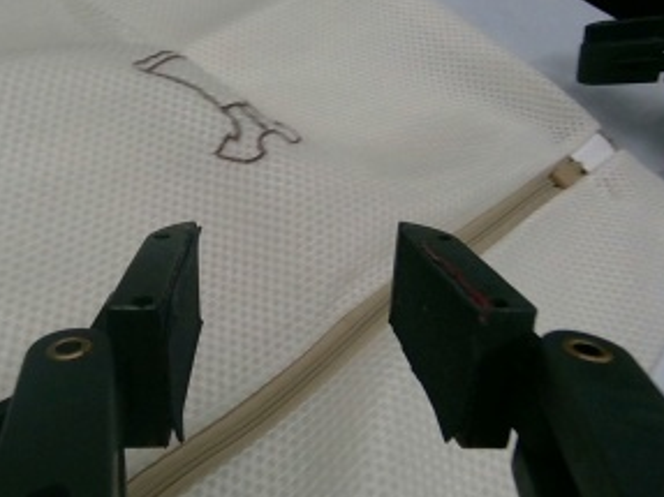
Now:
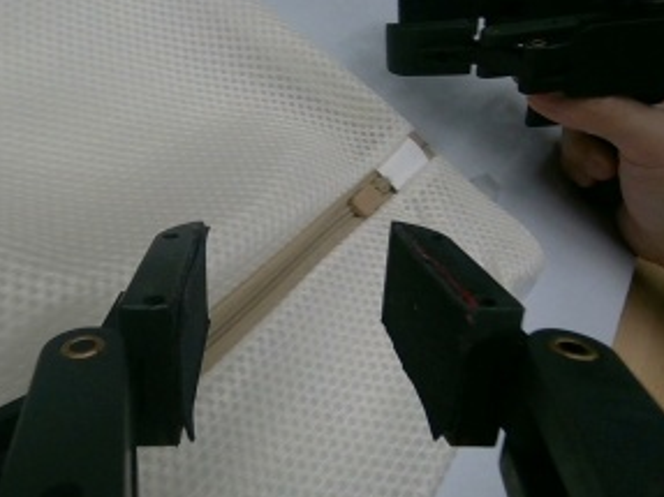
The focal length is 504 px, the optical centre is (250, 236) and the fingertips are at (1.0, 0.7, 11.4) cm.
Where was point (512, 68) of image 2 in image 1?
out of view
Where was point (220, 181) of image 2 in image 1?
[447, 153]
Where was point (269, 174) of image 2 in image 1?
[484, 151]
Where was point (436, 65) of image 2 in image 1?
[625, 74]
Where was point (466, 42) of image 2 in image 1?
[655, 55]
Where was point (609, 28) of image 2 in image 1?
out of view
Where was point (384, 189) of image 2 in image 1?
[577, 170]
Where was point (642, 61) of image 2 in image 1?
out of view
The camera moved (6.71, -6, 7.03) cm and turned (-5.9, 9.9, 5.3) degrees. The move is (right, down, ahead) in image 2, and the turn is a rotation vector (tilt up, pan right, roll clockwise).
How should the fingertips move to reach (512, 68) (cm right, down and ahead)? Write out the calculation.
In image 1: out of view, so can't triangulate
Estimated depth ≈ 22.4 cm
Right of the camera ≈ 11.8 cm
Down from the camera ≈ -7.5 cm
From the fingertips = (right, down, depth) - fingertips = (11.8, -7.5, 22.4) - (1.0, 0.7, 11.4) = (10.8, -8.2, 11.0) cm
If I closed now, would that point be between the fingertips? no
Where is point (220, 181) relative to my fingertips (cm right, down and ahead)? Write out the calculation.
In image 1: (447, 153)
Lens distortion: small
Without the rotation = (447, 153) rotated by (5.9, -9.9, -5.3) degrees = (345, 90)
Shift in x = 345 - 220 = 125 px
Pixels from centre = 345 - 250 = 95 px
Depth = (focal length * move right - pixels from centre * move ahead) / shift = (504 * 6.71 - 95 * 7.03) / 125 = (3381.84 - 667.85) / 125 = 2713.99 / 125 = 21.7 cm
Right of the camera = (x - centre x) * depth / focal length = (220 - 250) * 21.7 / 504 = -1.3 cm
Down from the camera = (y - centre y) * depth / focal length = (181 - 236) * 21.7 / 504 = -2.4 cm
From the fingertips = (right, down, depth) - fingertips = (-1.3, -2.4, 21.7) - (1.0, 0.7, 11.4) = (-2.3, -3.1, 10.3) cm
If I closed now, would that point be between the fingertips? no
